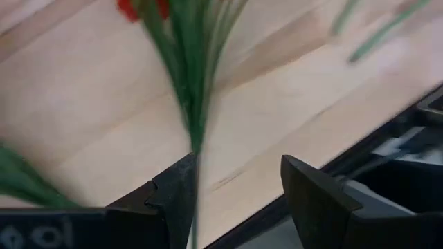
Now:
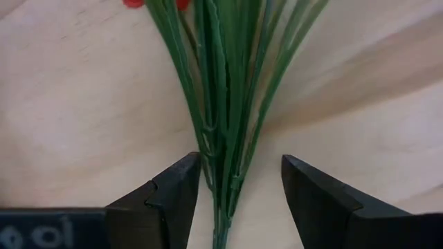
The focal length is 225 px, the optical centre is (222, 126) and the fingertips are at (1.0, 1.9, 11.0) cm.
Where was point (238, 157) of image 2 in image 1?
[201, 103]
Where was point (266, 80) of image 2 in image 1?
[211, 61]
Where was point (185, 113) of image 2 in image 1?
[164, 85]
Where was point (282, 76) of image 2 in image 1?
[218, 58]
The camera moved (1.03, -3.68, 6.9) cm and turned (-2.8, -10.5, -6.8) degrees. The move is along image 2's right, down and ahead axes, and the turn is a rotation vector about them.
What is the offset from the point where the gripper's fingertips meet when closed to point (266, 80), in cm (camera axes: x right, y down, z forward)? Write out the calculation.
In image 1: (211, 61)
Lens distortion: small
With the camera's turn undone = (211, 61) rotated by (2.8, 10.5, 6.8) degrees = (261, 50)
Shift in y = 50 - 80 = -30 px
Pixels from centre = 50 - 126 = -76 px
Depth = (focal length * move down - pixels from centre * move ahead) / shift = (225 * (-3.68) - (-76) * 6.9) / (-30) = (-828 - (-524.4)) / (-30) = -303.6 / (-30) = 10.1 cm
Right of the camera = (x - centre x) * depth / focal length = (266 - 222) * 10.1 / 225 = 2.0 cm
Down from the camera = (y - centre y) * depth / focal length = (80 - 126) * 10.1 / 225 = -2.1 cm
Offset = (right, down, depth) - fingertips = (2.0, -2.1, 10.1) - (1.0, 1.9, 11.0) = (1.0, -4.0, -0.9) cm
If I closed now, would that point be between the fingertips? no
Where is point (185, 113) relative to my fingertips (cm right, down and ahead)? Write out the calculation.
In image 1: (164, 85)
Lens distortion: small
With the camera's turn undone = (164, 85) rotated by (2.8, 10.5, 6.8) degrees = (212, 71)
Shift in y = 71 - 113 = -42 px
Pixels from centre = 71 - 126 = -55 px
Depth = (focal length * move down - pixels from centre * move ahead) / shift = (225 * (-3.68) - (-55) * 6.9) / (-42) = (-828 - (-379.5)) / (-42) = -448.5 / (-42) = 10.7 cm
Right of the camera = (x - centre x) * depth / focal length = (185 - 222) * 10.7 / 225 = -1.8 cm
Down from the camera = (y - centre y) * depth / focal length = (113 - 126) * 10.7 / 225 = -0.6 cm
Offset = (right, down, depth) - fingertips = (-1.8, -0.6, 10.7) - (1.0, 1.9, 11.0) = (-2.8, -2.5, -0.3) cm
If I closed now, would that point be between the fingertips? no
